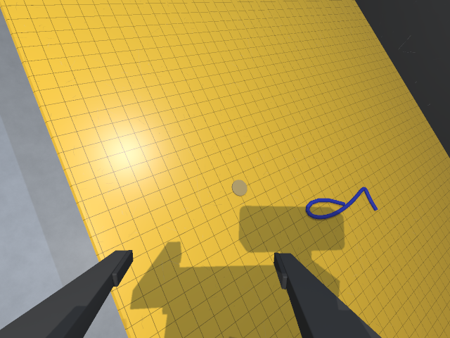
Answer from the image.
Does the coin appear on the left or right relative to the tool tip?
The coin? right.

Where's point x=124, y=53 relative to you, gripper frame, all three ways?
Approximately 99 mm to the left, 139 mm up and 172 mm forward.

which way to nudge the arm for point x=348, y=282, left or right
Right for point x=348, y=282.

